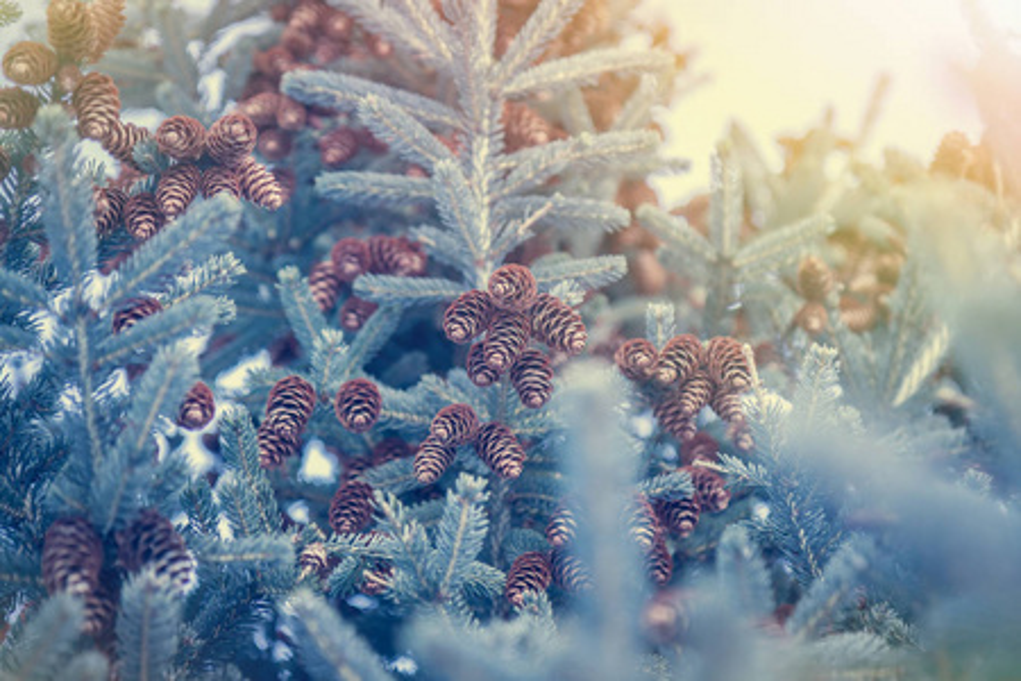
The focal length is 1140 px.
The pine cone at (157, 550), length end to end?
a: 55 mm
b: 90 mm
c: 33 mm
c

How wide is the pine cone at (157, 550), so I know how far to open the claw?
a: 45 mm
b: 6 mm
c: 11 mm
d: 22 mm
d

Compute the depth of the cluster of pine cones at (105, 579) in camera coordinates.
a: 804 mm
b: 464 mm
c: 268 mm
b

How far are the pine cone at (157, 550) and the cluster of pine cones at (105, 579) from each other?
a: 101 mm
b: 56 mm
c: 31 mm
c

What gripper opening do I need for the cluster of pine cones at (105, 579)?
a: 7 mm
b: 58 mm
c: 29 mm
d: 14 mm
b

